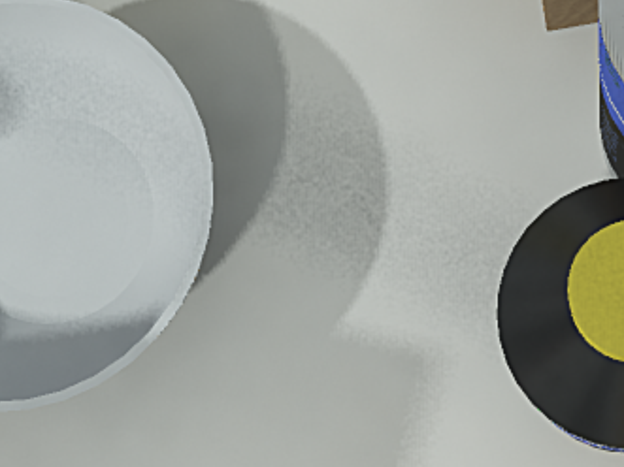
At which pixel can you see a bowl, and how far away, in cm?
(8, 202), 47.4 cm

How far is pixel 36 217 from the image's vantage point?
471mm

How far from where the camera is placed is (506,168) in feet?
1.458

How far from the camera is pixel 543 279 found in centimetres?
31.9

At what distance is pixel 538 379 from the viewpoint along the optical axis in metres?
0.325

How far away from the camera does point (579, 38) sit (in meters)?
0.446

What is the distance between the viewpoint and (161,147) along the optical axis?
0.457m

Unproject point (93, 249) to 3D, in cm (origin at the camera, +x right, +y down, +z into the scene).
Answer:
(-7.1, 0.6, 46.5)

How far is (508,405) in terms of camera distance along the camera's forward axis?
0.431m

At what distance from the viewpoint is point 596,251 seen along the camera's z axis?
0.951ft
